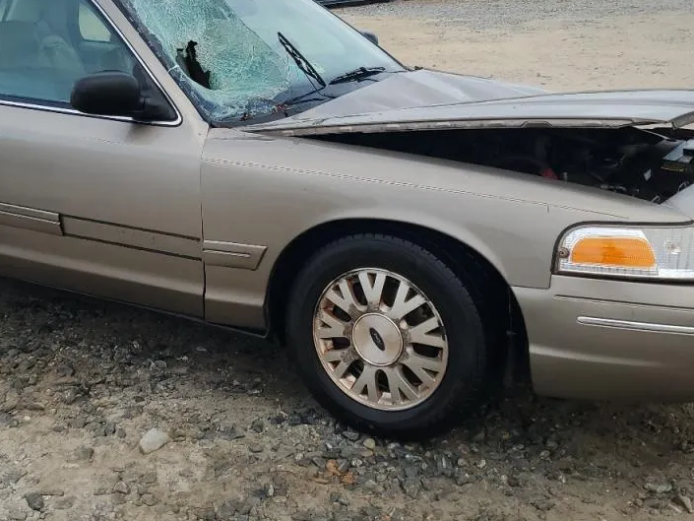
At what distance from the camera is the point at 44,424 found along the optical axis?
138 inches

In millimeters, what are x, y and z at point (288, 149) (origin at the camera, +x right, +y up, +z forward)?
(-198, 380, 3347)

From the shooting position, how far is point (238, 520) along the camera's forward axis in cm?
302

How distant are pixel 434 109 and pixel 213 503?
147 centimetres

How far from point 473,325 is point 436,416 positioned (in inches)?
13.9

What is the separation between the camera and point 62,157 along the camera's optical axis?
11.9ft

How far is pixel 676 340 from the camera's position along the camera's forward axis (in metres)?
2.96

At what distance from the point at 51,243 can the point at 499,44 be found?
469 inches

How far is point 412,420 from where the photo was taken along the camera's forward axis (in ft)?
10.9

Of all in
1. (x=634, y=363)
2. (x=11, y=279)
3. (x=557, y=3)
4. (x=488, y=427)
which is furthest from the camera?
(x=557, y=3)

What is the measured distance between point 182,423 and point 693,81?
8898 millimetres

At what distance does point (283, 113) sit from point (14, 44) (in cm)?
120

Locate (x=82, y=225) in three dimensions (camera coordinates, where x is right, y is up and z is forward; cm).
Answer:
(-101, 13, 367)

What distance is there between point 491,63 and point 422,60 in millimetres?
948

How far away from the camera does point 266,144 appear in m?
3.38

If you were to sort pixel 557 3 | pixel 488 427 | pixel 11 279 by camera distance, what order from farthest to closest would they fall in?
1. pixel 557 3
2. pixel 11 279
3. pixel 488 427

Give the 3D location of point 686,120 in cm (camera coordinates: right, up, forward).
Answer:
(102, 43, 306)

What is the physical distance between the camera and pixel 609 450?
11.5 ft

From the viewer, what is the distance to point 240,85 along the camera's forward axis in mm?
3751

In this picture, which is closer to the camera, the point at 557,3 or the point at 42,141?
the point at 42,141

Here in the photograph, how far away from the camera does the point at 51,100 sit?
3714 mm

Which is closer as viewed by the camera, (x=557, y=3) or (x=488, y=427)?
(x=488, y=427)

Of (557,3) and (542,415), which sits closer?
(542,415)
